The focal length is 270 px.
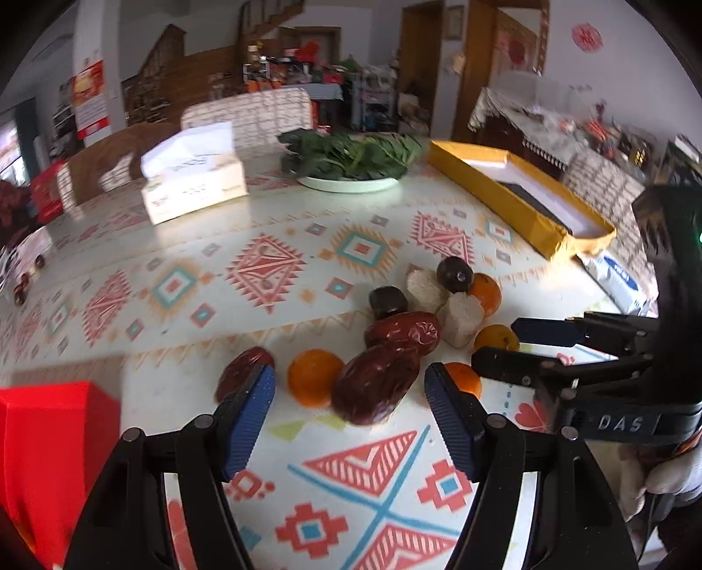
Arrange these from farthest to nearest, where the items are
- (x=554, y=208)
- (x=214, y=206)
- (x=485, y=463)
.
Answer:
(x=554, y=208)
(x=214, y=206)
(x=485, y=463)

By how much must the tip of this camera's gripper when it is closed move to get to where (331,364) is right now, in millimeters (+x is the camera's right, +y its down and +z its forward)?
(-9, 2, 11)

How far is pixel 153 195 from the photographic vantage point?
0.253 metres

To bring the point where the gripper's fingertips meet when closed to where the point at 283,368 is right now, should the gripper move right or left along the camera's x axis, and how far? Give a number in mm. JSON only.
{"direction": "left", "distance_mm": 43}

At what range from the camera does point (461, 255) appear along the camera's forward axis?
25.6 centimetres

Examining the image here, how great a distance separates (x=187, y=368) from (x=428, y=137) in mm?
3364

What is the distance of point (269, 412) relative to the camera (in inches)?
5.71

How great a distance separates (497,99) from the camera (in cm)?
115.4

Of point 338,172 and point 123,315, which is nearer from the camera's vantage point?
point 123,315

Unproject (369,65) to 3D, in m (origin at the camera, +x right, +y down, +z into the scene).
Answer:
(0.270, -3.162, 2.706)

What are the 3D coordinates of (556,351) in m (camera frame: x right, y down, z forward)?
(0.174, 0.047, 0.176)

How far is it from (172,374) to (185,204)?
0.233 meters

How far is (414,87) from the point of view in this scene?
2777 millimetres

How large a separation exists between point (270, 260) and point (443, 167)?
0.345 metres

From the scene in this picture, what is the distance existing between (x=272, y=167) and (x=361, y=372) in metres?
0.407

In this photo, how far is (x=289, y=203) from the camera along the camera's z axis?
1.034 ft

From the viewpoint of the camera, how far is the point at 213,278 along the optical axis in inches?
8.68

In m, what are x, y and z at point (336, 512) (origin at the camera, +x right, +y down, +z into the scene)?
(-0.007, 0.113, 0.107)

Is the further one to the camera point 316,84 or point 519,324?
point 316,84

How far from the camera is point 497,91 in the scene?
45.43 inches

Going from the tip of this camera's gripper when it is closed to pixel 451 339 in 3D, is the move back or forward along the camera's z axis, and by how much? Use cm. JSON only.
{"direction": "forward", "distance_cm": 4.5}

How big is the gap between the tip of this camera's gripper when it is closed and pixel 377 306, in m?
0.060

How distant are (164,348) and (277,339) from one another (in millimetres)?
92

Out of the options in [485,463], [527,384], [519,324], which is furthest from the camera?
[519,324]

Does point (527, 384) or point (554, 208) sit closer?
point (527, 384)

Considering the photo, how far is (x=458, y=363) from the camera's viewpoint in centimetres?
14.8

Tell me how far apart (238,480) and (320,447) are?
0.052m
